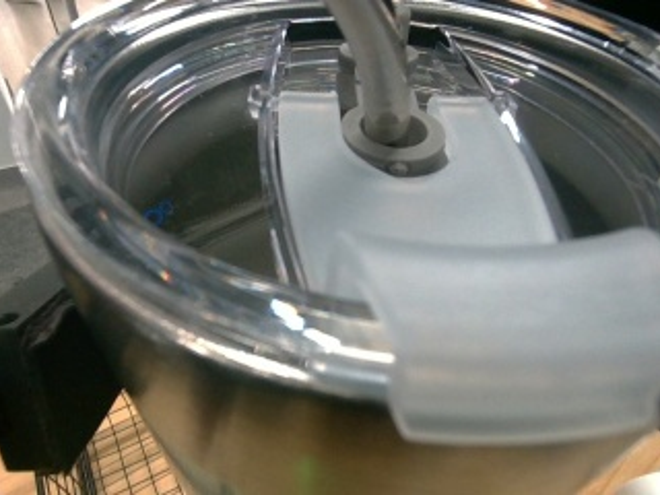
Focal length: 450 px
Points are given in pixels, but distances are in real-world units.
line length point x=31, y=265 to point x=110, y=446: 120 cm
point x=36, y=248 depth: 131 cm
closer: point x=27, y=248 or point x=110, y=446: point x=110, y=446
